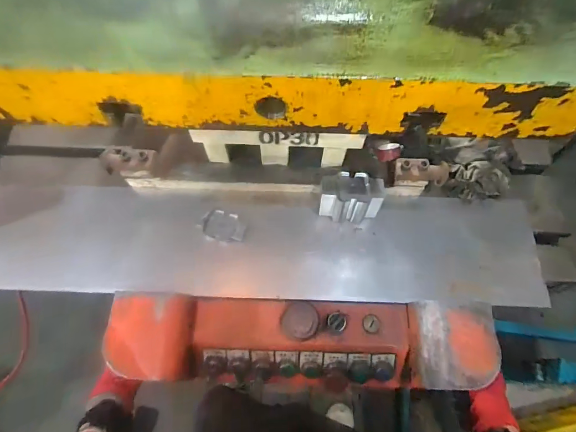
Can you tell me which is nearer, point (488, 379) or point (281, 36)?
point (281, 36)

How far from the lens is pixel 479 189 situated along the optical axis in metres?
0.636

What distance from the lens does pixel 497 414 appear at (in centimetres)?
49.8

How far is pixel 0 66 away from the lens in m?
0.308

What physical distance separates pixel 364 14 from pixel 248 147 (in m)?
0.362

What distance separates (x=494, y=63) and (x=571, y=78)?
2.51 inches

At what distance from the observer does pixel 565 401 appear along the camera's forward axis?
0.795 meters

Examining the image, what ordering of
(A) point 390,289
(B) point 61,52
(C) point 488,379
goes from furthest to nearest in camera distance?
(A) point 390,289 → (C) point 488,379 → (B) point 61,52

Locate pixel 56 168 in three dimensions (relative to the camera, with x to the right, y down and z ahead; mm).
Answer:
(-452, -92, 690)

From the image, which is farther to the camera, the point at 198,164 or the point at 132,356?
the point at 198,164

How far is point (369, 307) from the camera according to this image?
1.969ft

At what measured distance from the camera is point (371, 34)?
319 millimetres

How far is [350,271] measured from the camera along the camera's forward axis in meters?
0.634

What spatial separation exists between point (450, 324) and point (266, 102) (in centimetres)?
44.4

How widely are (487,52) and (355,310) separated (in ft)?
1.365

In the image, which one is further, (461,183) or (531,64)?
(461,183)

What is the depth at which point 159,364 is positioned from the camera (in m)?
0.533

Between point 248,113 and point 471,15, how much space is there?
22.4cm

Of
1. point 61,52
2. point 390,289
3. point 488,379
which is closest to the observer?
point 61,52

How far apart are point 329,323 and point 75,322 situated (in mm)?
1326

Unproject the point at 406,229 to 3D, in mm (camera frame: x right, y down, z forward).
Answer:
(214, 24, 641)

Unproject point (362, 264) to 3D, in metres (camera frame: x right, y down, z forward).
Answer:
(0.134, 0.088, 0.636)

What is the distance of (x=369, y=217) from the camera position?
63.8 cm
